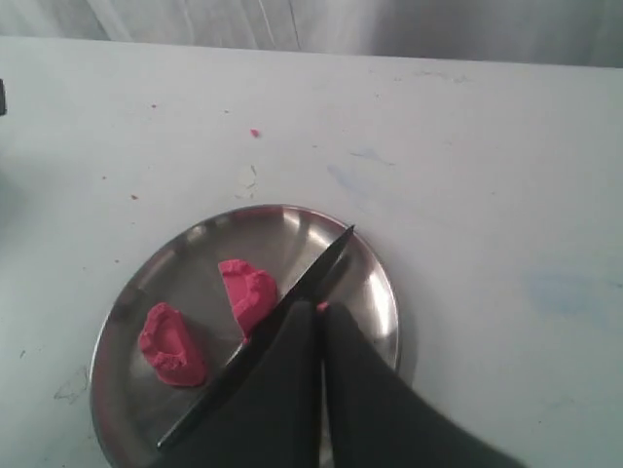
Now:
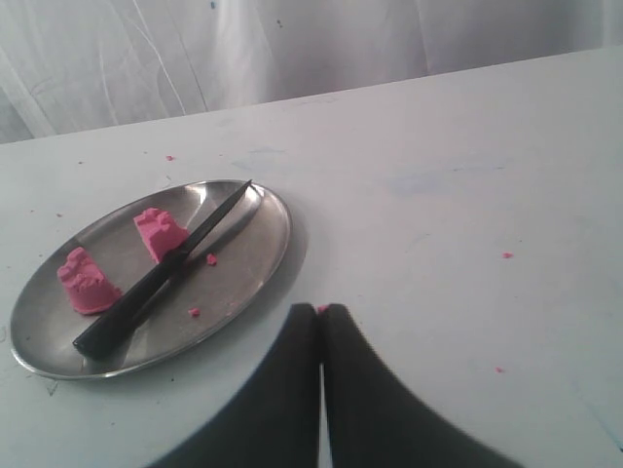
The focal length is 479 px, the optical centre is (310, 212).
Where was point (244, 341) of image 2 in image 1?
out of view
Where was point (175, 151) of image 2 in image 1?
[262, 121]
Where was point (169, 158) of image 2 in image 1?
[255, 133]
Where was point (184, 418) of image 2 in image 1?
out of view
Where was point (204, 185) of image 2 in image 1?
[297, 213]
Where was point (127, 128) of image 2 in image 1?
[204, 54]
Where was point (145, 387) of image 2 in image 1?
out of view
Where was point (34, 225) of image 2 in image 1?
[108, 206]
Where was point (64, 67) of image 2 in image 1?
out of view
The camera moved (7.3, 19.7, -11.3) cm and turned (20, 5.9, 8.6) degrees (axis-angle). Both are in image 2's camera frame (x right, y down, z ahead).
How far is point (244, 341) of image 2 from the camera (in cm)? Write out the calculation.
In image 1: out of view, so can't triangulate
Estimated depth ~ 35.4 cm
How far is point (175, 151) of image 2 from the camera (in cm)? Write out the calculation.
In image 1: (262, 121)
Lens distortion: small
Without the rotation = (262, 121) rotated by (-20, -5.9, -8.6) degrees = (211, 302)
Parallax in y = 302 - 151 = 151 px
Pixels from centre = 302 - 212 = 90 px
Depth = (focal length * move down - pixels from centre * move ahead) / parallax = (479 * 19.7 - 90 * (-11.3)) / 151 = (9436.3 - (-1017)) / 151 = 10453.3 / 151 = 69.2 cm
